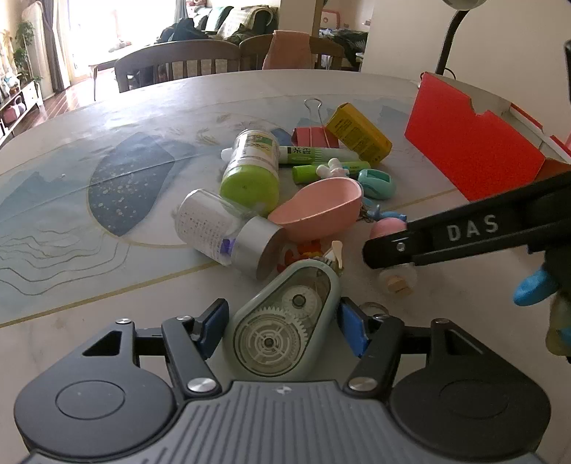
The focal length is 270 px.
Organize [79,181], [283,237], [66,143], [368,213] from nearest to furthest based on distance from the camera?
1. [283,237]
2. [368,213]
3. [79,181]
4. [66,143]

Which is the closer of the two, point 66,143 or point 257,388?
point 257,388

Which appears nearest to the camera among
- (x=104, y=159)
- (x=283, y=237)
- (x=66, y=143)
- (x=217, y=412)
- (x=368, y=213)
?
(x=217, y=412)

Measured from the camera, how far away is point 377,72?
3.440 feet

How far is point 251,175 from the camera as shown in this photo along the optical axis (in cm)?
19.4

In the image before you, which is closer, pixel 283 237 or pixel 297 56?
pixel 283 237

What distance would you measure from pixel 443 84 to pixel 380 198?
190 millimetres

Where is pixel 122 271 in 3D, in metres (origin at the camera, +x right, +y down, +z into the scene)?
(-0.120, 0.029, 0.177)

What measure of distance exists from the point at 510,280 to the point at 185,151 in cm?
37.0

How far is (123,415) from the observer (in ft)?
0.142

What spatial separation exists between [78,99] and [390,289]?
3.933 m

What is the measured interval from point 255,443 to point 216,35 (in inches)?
107.75

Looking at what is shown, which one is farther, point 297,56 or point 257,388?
point 297,56

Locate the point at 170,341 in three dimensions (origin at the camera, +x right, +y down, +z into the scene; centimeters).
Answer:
(-3.8, 3.5, 8.0)

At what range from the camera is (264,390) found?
5.9 cm

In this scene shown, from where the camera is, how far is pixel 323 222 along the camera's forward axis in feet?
0.599

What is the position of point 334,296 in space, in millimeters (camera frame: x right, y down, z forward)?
(24, 32, 133)

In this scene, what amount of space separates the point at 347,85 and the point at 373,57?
75.4cm

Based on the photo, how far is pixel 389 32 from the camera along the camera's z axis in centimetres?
88.7

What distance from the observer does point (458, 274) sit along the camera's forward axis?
202 millimetres

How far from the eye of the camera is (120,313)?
0.155 meters

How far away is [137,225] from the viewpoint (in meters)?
0.209

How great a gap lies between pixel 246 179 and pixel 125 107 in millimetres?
355
